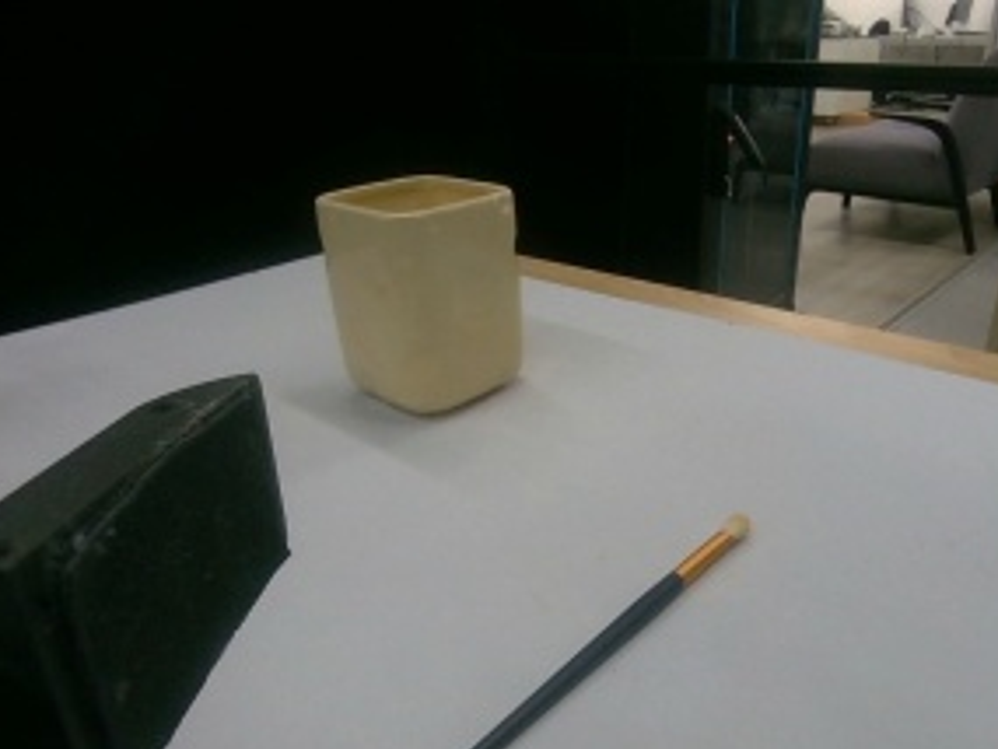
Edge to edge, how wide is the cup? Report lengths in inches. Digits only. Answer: 3.8
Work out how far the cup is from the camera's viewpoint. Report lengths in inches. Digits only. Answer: 14.2
